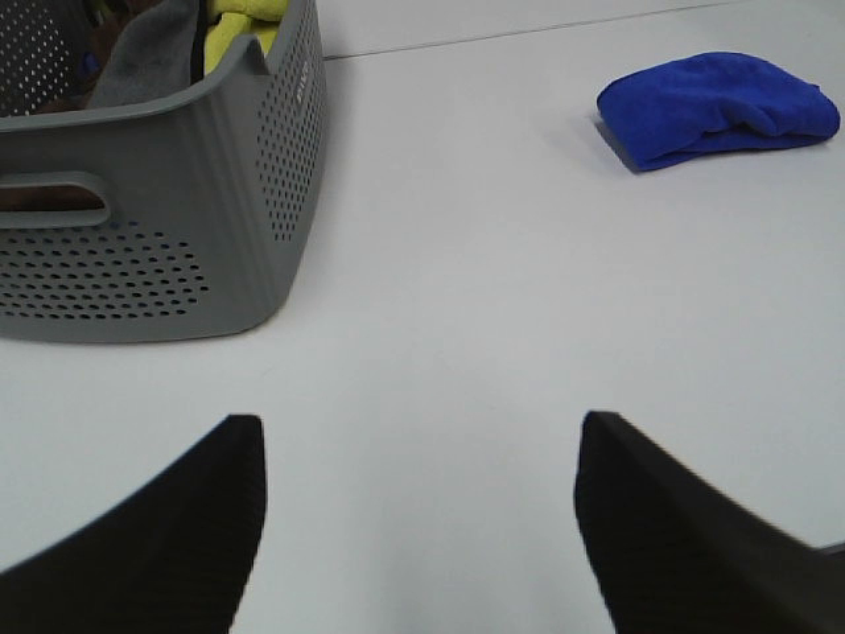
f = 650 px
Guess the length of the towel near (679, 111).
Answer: 17.8 centimeters
